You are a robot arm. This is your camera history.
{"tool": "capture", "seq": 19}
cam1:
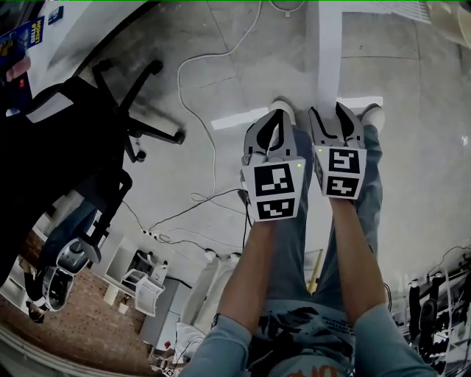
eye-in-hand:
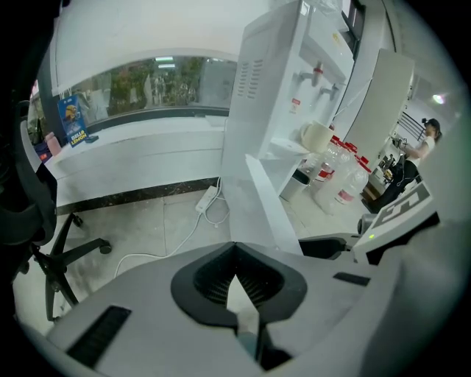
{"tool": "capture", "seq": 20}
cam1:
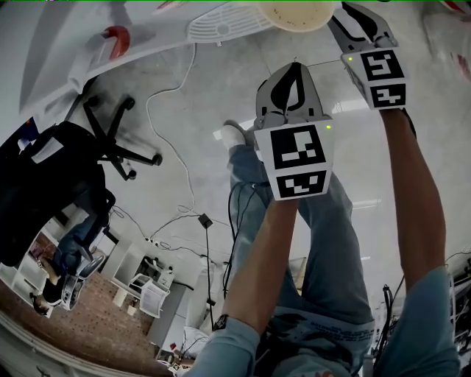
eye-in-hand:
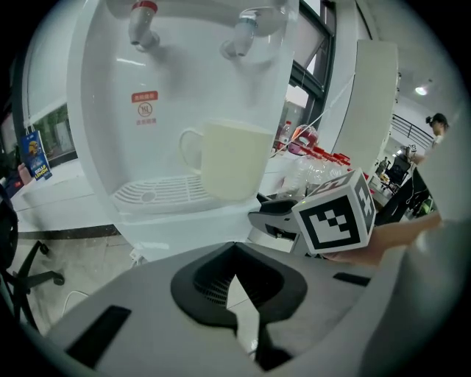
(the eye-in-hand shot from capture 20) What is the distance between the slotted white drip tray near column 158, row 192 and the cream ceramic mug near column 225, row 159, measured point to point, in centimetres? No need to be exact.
11

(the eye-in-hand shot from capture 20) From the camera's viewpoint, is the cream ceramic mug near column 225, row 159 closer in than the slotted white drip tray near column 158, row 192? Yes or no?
Yes.

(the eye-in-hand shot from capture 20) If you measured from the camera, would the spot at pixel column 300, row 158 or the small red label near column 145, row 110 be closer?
small red label near column 145, row 110

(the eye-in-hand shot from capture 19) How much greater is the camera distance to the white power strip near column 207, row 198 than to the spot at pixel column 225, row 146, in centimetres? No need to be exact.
12

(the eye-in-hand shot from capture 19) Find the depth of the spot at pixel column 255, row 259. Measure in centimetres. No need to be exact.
8

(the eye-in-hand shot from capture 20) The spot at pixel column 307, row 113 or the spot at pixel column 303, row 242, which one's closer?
spot at pixel column 303, row 242

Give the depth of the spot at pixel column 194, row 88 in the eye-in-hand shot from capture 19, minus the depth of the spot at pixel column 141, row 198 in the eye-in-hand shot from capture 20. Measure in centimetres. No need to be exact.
45

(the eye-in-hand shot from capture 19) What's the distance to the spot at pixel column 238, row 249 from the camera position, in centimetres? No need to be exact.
9

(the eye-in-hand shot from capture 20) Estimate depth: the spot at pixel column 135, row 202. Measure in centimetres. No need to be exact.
12

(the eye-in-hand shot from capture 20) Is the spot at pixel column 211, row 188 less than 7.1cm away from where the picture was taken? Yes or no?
No.

